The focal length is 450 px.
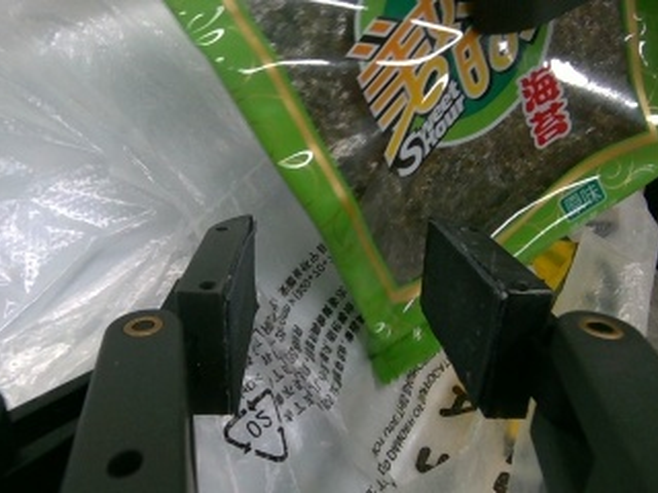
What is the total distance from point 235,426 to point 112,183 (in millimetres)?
70

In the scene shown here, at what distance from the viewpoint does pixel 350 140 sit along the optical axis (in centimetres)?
11.0

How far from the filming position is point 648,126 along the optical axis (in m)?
0.142

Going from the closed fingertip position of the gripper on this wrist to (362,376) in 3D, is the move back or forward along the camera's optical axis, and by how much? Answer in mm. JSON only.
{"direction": "forward", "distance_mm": 23}

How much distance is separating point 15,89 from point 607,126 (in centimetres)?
16.4

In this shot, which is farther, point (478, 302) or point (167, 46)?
point (167, 46)

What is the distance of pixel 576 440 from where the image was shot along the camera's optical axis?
2.61 inches

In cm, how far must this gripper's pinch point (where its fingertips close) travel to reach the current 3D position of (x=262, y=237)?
2.9

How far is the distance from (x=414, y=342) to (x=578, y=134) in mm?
78

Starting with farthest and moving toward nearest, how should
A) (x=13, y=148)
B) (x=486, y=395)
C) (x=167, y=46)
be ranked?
(x=167, y=46) > (x=13, y=148) > (x=486, y=395)

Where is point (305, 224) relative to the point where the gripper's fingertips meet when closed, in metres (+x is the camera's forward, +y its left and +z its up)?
(0.030, 0.009, 0.009)

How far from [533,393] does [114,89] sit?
0.125 m

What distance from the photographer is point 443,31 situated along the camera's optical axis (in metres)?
0.109

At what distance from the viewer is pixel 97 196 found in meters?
0.110

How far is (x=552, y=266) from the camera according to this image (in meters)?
0.180

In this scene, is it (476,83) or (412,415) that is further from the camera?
(412,415)

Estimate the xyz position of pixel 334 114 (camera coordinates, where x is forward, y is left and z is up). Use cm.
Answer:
(10.7, -0.1, 3.2)

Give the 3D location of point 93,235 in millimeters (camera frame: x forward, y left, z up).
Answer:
(106, 58, 3)

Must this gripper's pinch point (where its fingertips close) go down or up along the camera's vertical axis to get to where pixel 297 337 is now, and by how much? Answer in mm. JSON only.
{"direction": "down", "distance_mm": 24}

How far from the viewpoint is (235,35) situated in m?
0.098

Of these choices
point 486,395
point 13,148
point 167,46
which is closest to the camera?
point 486,395

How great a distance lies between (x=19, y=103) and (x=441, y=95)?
10.5 centimetres

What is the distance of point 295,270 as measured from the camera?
0.438ft

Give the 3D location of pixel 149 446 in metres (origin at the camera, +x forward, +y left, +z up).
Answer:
(0.044, 0.018, -0.020)

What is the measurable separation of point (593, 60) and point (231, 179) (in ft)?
0.355

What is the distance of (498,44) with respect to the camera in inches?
4.55
